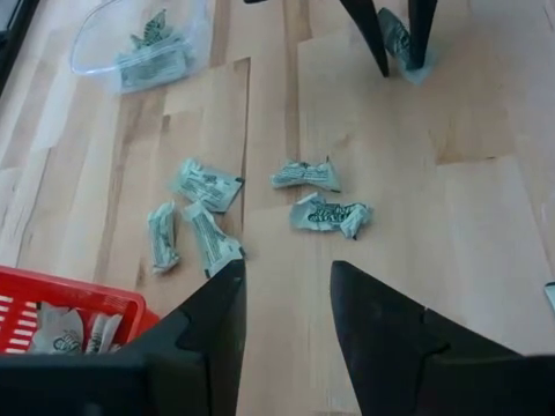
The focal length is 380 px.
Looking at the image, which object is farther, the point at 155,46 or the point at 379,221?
the point at 155,46

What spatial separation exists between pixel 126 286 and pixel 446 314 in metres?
0.220

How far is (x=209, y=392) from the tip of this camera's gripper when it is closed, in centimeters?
5.3

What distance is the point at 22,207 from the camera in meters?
0.359

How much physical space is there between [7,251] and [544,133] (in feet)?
1.437

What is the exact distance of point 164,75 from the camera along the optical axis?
14.06 inches

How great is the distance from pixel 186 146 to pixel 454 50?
0.218 metres

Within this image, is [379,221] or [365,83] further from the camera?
[365,83]

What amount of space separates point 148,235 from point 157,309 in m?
0.062

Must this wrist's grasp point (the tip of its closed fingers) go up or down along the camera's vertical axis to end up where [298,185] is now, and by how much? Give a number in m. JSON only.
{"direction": "up", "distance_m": 0.036}

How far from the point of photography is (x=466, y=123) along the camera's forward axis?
0.247 meters

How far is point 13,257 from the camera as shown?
33.4 centimetres

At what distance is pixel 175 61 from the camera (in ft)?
1.156

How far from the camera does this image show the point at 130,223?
30.4 cm

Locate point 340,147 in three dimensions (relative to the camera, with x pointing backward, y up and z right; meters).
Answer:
(-0.269, 0.043, 0.044)

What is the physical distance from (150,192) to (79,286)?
0.358ft

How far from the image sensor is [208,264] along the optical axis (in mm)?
260

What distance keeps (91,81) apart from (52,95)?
6.0cm

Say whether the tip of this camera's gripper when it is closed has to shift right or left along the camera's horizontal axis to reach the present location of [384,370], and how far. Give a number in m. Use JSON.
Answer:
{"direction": "right", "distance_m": 0.017}

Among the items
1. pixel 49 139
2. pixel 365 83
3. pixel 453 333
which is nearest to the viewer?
pixel 453 333

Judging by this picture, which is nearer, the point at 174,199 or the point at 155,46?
the point at 174,199

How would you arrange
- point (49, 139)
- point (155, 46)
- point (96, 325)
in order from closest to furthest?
point (96, 325) < point (155, 46) < point (49, 139)

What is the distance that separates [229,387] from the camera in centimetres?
7.7

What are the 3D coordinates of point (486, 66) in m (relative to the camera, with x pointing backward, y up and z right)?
(-0.259, 0.095, 0.139)

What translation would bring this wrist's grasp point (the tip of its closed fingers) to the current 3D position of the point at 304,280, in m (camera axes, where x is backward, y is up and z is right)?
(-0.128, -0.026, 0.013)

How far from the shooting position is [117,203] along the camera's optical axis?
318mm

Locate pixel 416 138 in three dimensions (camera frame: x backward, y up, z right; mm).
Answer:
(-253, 46, 92)
